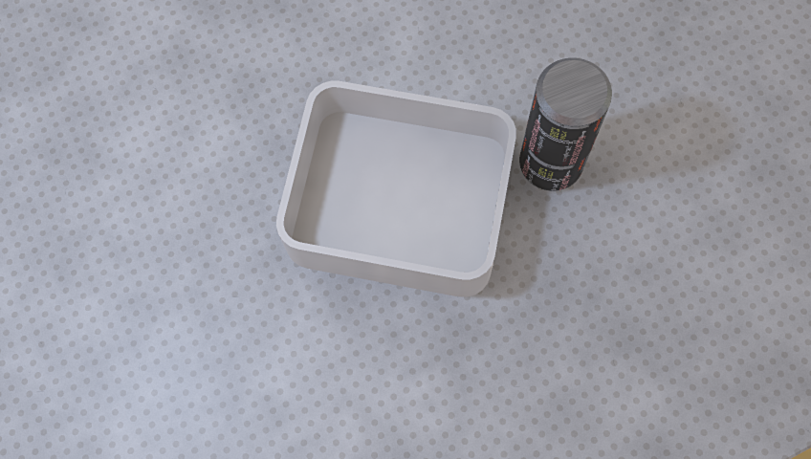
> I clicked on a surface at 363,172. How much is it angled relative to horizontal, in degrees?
0 deg
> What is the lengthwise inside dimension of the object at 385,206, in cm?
16 centimeters
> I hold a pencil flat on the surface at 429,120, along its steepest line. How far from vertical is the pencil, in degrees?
0 deg
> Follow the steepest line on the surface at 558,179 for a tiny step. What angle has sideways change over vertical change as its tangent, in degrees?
0 deg
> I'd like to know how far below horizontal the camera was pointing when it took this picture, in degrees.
71 deg
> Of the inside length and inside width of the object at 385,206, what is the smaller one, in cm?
13 centimeters
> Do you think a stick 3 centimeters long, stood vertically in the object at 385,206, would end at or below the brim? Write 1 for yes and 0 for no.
1
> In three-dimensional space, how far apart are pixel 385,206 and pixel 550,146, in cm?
15 centimeters
